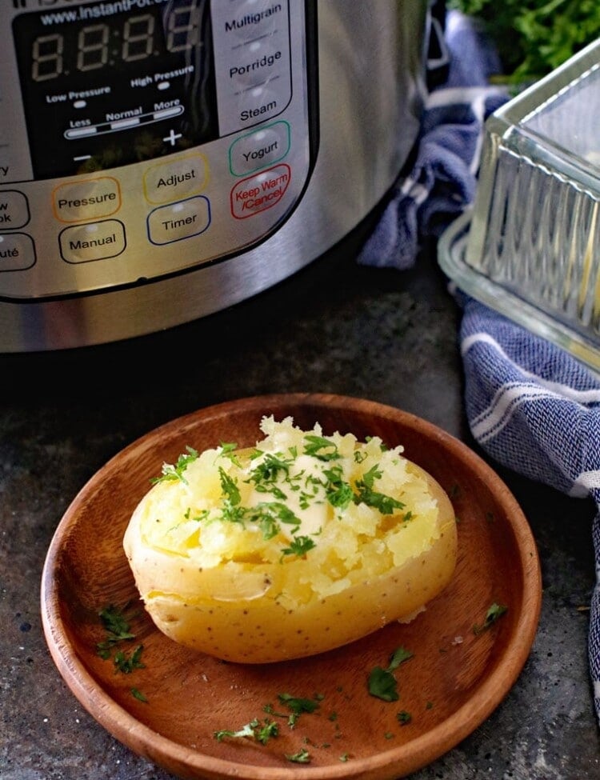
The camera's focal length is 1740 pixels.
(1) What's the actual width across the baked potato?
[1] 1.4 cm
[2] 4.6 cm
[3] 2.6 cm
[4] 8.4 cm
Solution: 4
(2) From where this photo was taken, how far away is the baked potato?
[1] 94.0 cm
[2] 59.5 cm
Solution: 2
